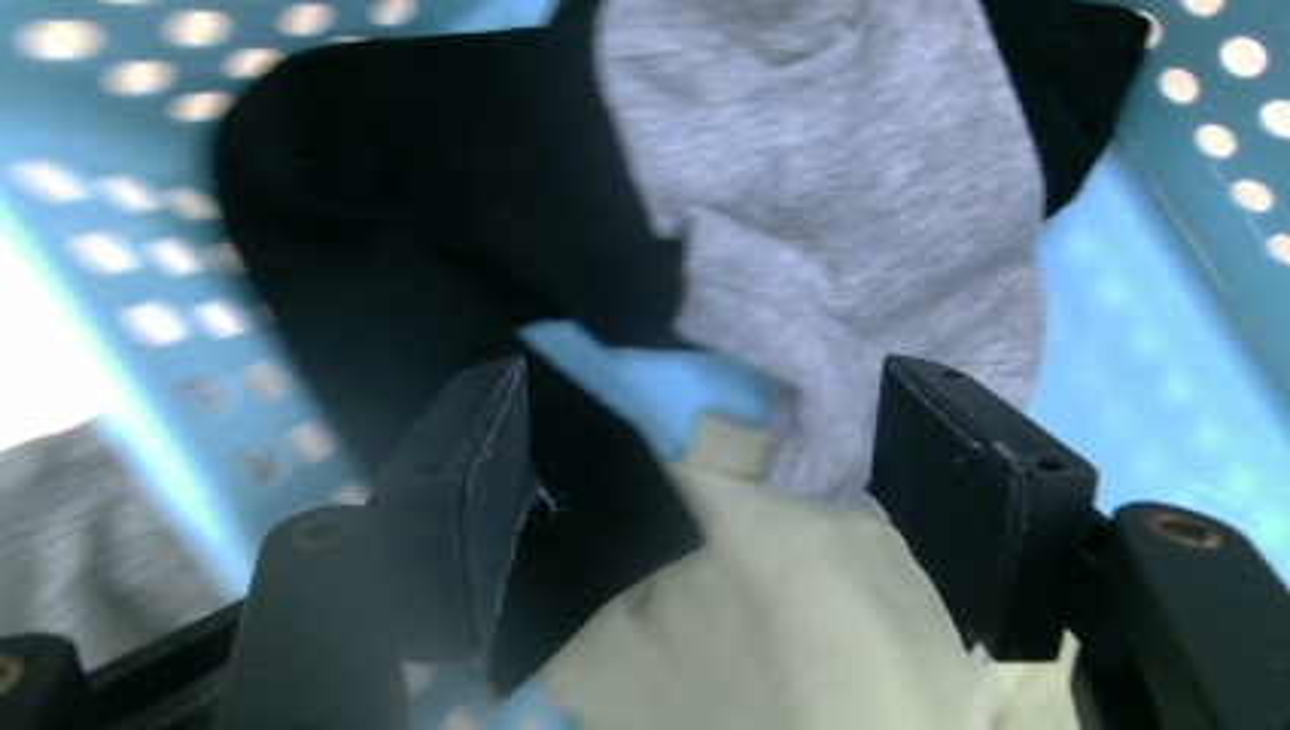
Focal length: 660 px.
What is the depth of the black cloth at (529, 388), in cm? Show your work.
Actual size ≈ 14.3 cm
Edge pixels: (367, 43), (624, 588)
Size in pixels = √((624 - 367)² + (588 - 43)²) = 603 px
Distance = focal length × actual size / size in pixels = 660 × 14.3 / 603 = 15.7 cm
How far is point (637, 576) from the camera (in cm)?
16.5
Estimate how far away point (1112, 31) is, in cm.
14.5
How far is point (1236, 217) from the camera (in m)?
0.157
